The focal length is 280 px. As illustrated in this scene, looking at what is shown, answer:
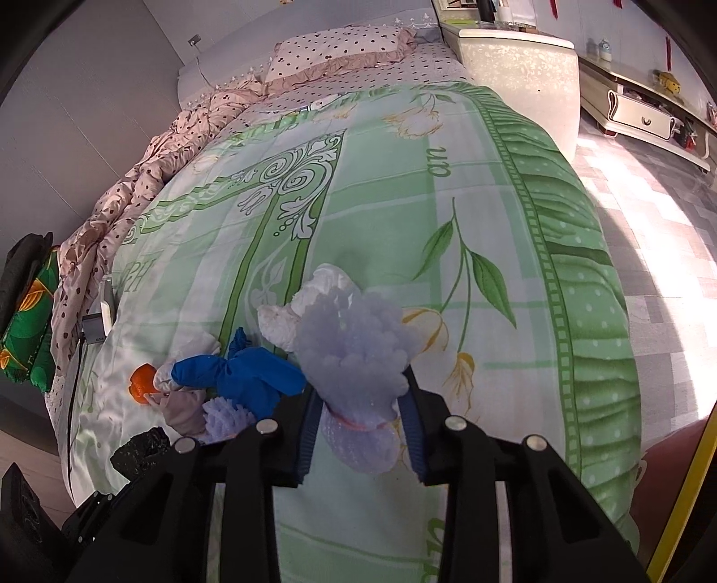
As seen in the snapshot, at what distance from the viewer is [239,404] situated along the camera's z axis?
0.188 metres

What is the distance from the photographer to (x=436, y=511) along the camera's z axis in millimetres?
124

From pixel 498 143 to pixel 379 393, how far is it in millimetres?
314

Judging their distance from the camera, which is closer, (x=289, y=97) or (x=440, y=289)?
(x=440, y=289)

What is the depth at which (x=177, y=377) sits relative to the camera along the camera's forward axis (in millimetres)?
219

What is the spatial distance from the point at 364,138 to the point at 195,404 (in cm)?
40.3

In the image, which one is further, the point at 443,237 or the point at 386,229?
the point at 386,229

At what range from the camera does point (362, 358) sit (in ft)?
0.301

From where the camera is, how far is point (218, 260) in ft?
1.124

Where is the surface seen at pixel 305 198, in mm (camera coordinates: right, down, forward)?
(-69, -140, 336)

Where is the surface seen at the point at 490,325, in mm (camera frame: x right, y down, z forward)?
(87, 13, 168)

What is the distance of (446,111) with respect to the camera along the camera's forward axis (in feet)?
1.028

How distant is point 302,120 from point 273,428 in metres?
0.648

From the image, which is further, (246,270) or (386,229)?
(246,270)

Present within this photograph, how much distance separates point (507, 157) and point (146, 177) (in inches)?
49.22

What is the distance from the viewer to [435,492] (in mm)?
131

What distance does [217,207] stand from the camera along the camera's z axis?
43.2 cm

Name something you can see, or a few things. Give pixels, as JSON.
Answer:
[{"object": "lilac foam fruit net", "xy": [354, 345]}, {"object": "white nightstand", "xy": [520, 67]}]
